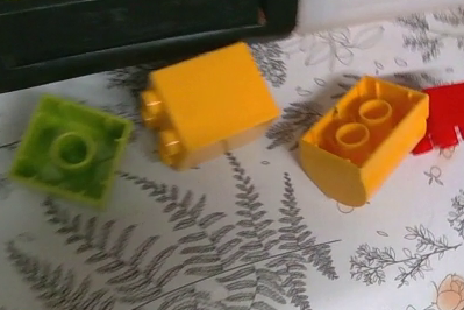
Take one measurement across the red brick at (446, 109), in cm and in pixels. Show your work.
Physical size ≈ 2.7 cm
Opposite edges: (441, 86), (455, 144)
Size in pixels = √((455 - 441)² + (144 - 86)²) = 60 px
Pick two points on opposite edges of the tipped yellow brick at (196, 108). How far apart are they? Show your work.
Physical size ≈ 4.7 cm
Opposite edges: (151, 129), (263, 78)
Size in pixels = √((263 - 151)² + (129 - 78)²) = 123 px
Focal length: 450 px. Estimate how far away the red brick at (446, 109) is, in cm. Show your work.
Distance = focal length × physical size / size in pixels = 450 × 2.7 / 60 = 20.2 cm
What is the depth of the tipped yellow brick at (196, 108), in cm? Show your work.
Distance = focal length × physical size / size in pixels = 450 × 4.7 / 123 = 17.2 cm
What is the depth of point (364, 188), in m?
0.174
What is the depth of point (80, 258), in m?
0.167
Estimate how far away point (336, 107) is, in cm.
19.3
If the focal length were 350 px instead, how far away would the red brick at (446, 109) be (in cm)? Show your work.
Distance = focal length × physical size / size in pixels = 350 × 2.7 / 60 = 15.8 cm
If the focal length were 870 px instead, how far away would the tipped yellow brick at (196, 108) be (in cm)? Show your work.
Distance = focal length × physical size / size in pixels = 870 × 4.7 / 123 = 33.2 cm
